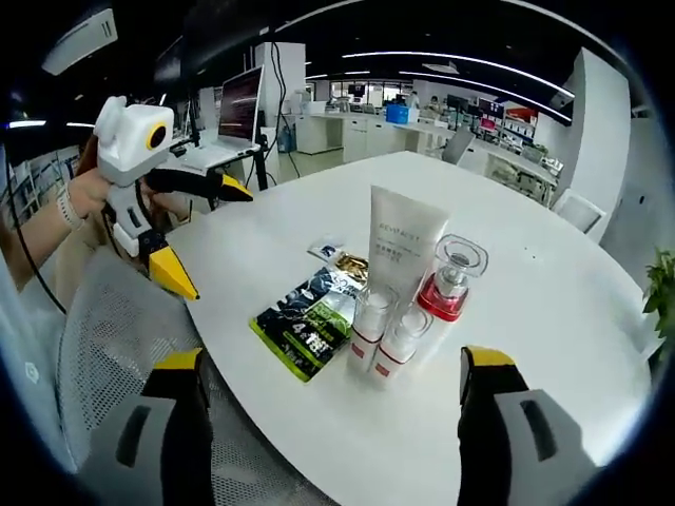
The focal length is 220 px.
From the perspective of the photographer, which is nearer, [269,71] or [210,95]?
[269,71]

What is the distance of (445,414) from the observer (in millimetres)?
171

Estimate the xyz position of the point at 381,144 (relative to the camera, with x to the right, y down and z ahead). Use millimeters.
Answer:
(572, -1340, 2484)

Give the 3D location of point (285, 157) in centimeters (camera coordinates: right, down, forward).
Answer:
(-80.2, -154.3, 329.9)

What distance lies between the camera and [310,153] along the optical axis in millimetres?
3396

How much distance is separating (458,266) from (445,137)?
2.478 meters

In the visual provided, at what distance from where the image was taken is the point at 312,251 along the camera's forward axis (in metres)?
0.391

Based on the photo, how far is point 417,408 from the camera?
183 millimetres

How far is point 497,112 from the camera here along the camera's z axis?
280.9cm

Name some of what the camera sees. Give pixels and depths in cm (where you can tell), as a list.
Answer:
- round white table [548, 306]
- red collar [443, 305]: 14.3 cm
- mesh chair [116, 348]
- white tube [403, 246]: 15.6 cm

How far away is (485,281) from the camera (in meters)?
0.327

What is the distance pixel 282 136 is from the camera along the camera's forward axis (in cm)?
339.2

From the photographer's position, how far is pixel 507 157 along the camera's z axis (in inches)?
65.06

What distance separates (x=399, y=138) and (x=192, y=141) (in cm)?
226.1

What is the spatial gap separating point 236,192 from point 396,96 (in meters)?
5.786

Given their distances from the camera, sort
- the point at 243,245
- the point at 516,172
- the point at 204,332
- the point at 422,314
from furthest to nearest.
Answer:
the point at 516,172, the point at 243,245, the point at 204,332, the point at 422,314

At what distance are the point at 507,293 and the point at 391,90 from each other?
5.952 m

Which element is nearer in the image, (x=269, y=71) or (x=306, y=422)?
(x=306, y=422)
